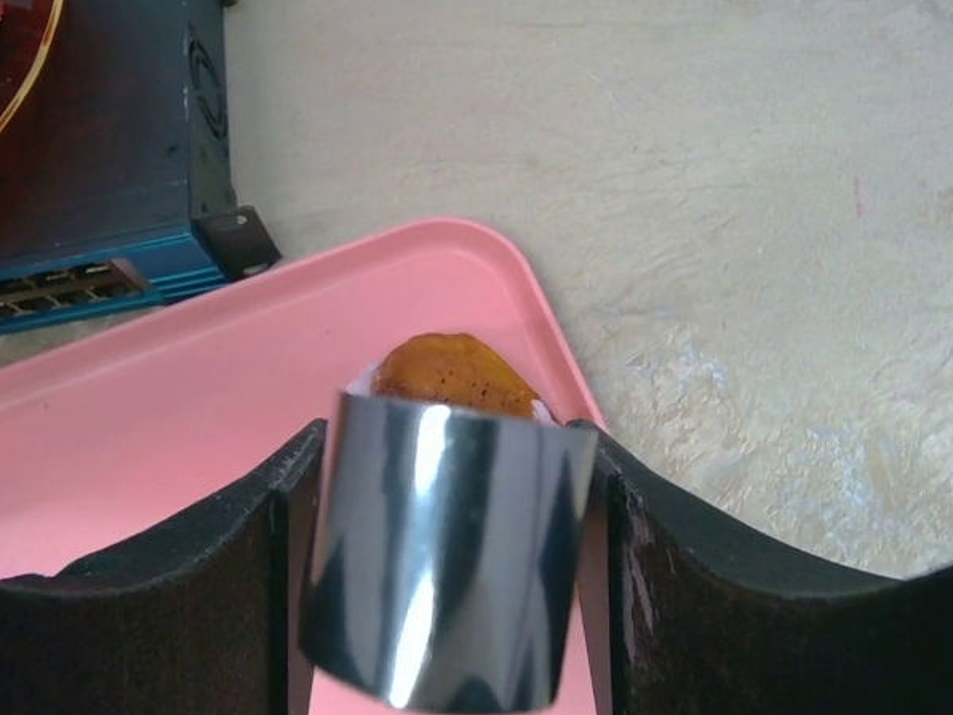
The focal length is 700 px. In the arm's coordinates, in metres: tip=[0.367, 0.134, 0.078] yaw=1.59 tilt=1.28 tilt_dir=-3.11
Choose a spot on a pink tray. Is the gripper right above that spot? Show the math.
Pink tray: at (10, 472)
Spot straight below the gripper: (466, 502)
Offset right in the image ≈ -0.155 m
Offset up in the image ≈ 0.011 m
Image right, in the arm's axes = (cos(yaw), sin(yaw)) = (cos(1.59), sin(1.59)) = (-0.019, 1.000)
Image up, in the arm's axes = (-sin(yaw), cos(yaw)) = (-1.000, -0.019)
Move = offset right × image right + offset up × image up = -0.155 × (-0.019, 1.000) + 0.011 × (-1.000, -0.019) = (-0.008, -0.155) m
New position = tip + move = (0.367, 0.134) + (-0.008, -0.155) = (0.359, -0.021) m
Distance to move = √((-0.008)² + (-0.155)²) = 0.155 m
Lined up (within 0.02 m)? 0.155 ≥ 0.02, so no
